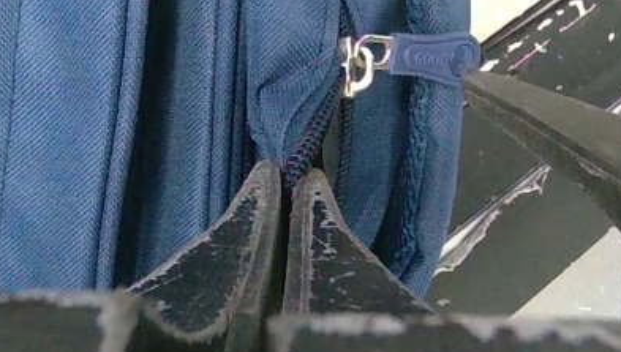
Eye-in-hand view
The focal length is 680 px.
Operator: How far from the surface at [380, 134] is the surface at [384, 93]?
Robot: Around 12 millimetres.
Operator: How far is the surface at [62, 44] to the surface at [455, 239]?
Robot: Straight line: 235 millimetres.
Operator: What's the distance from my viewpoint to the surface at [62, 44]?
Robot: It's roughly 158 millimetres from the lens.
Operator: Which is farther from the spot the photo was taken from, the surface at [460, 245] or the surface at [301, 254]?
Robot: The surface at [460, 245], it's more distant.
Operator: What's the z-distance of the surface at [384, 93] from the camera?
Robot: Roughly 172 millimetres from the viewpoint.
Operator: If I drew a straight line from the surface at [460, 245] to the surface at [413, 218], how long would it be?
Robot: Around 161 millimetres.
